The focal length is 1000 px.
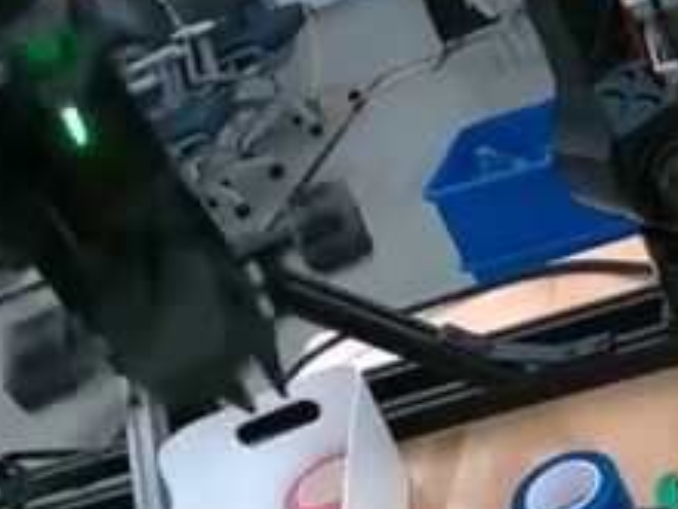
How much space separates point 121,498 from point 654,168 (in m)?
0.471

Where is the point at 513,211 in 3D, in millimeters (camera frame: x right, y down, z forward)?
(424, -106, 2425)

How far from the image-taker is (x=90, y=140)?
43.9 cm

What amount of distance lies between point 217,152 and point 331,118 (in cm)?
57.7

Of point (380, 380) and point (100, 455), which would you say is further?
point (100, 455)

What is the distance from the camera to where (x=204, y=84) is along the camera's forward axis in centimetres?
481.7

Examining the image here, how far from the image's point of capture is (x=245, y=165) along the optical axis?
4.730m

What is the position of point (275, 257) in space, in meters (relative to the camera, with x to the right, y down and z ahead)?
(-0.028, 0.003, 0.518)

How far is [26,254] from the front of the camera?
455mm

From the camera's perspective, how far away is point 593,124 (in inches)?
20.69

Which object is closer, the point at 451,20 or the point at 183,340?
the point at 183,340

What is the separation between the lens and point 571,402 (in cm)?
60.6

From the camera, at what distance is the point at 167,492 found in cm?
64.2

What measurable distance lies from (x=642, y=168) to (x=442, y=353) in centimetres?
17.8

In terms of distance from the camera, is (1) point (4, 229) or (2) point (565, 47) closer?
(1) point (4, 229)

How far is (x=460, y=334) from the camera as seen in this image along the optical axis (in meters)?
0.630

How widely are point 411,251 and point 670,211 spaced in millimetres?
2630

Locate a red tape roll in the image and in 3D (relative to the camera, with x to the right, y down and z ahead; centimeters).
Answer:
(315,498), at (-1.3, 14.6, 60.8)
